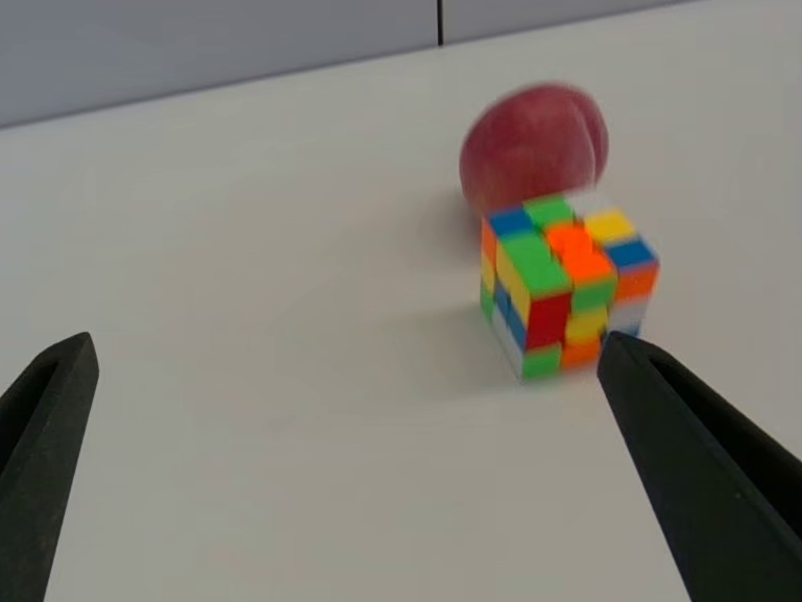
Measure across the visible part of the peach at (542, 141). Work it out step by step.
Actual size ≈ 7.1 cm
Opposite edges: (459, 164), (605, 124)
Size in pixels = √((605 − 459)² + (164 − 124)²) = 151 px
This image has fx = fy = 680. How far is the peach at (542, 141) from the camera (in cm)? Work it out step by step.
Depth = focal length × actual size ÷ size in pixels = 680 × 7.1 ÷ 151 = 32.0 cm
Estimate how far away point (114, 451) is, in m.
0.333
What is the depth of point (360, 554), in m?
0.278
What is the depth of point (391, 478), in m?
0.297
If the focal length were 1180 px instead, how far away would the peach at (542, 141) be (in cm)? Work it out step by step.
Depth = focal length × actual size ÷ size in pixels = 1180 × 7.1 ÷ 151 = 55.5 cm
